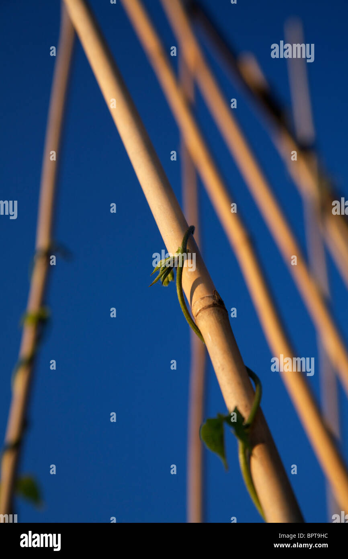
**Question:** From the camera, how far is the green leaf @ (214, 436)? A rough figure will do. Write numbers in words.
**Answer:** Thirty-eight centimetres

**Question:** Based on this photo, what's the distance between the bamboo node @ (207, 303) and the green leaf @ (214, 436)? A rough figure will do. Write numbers in words.
**Answer:** Seven centimetres

